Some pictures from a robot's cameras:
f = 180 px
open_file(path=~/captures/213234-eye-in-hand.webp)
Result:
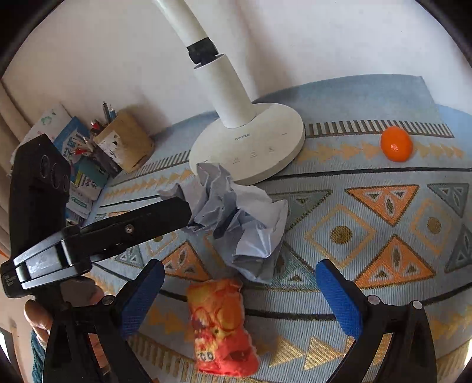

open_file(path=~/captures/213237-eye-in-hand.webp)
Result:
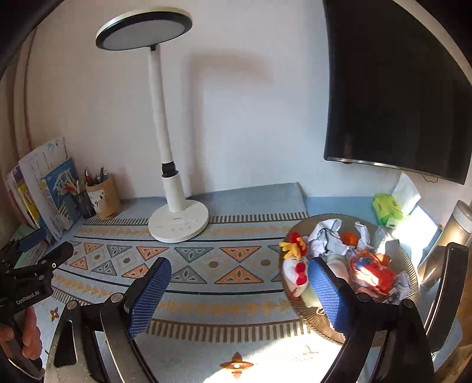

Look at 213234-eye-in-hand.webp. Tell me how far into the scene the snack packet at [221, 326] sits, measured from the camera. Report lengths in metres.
The snack packet at [221, 326] sits about 0.104 m away.
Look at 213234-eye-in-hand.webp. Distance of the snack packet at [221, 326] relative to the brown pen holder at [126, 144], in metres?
Best guess: 0.346 m.
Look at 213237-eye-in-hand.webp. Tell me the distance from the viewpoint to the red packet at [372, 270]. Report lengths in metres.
Approximately 0.206 m.
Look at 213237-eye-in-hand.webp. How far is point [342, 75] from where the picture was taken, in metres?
It's about 0.240 m away.
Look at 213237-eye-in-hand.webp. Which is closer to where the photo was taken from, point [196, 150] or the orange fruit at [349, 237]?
The orange fruit at [349, 237], it seems.
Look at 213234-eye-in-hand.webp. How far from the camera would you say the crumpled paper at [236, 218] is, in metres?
Depth: 0.124 m.
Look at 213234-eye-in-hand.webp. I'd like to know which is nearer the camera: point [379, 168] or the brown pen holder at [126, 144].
Going with point [379, 168].
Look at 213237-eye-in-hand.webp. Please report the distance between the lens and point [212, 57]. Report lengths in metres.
0.304 m.
